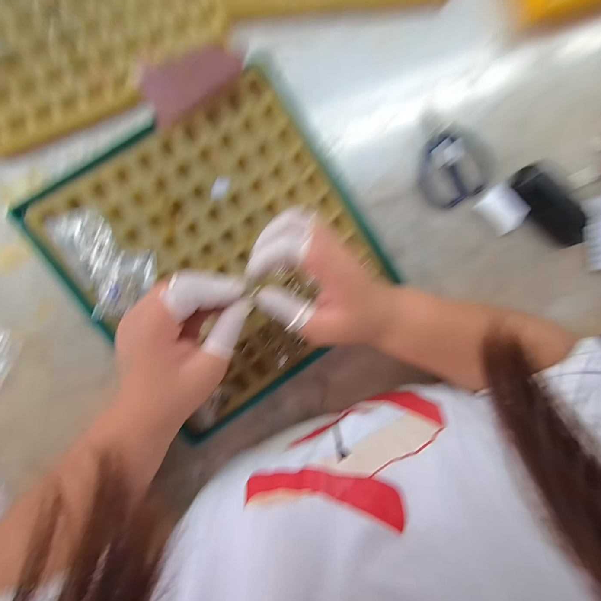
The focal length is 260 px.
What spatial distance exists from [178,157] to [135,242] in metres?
0.091

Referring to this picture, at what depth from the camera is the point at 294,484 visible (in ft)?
0.685

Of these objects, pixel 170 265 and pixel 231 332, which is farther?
pixel 170 265

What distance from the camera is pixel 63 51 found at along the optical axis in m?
0.241

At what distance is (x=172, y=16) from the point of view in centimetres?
25.2

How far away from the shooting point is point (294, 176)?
10.41 inches

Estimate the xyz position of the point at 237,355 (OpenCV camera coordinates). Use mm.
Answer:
(-65, 57, 268)

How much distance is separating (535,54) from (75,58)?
1.621 feet

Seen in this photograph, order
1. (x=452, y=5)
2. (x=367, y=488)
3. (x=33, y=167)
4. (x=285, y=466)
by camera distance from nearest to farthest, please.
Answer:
(x=367, y=488) < (x=285, y=466) < (x=33, y=167) < (x=452, y=5)

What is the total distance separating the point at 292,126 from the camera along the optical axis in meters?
0.258

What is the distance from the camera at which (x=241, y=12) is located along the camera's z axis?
263 millimetres

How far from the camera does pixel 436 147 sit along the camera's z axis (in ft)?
0.989

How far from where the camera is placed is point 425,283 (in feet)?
0.985

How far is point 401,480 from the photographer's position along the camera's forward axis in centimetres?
19.4

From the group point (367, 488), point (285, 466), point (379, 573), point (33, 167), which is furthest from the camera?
point (33, 167)

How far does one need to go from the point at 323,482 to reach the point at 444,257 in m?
0.269

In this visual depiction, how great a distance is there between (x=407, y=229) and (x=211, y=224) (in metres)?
0.214

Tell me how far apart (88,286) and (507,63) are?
1.694 ft

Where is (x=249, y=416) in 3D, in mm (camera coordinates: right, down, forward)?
(-58, 130, 292)

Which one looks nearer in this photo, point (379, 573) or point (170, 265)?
point (379, 573)

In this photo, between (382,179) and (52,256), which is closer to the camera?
(52,256)

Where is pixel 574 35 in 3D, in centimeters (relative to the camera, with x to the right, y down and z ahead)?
(32.1, -31.0, 30.9)

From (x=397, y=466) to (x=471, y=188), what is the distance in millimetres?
308
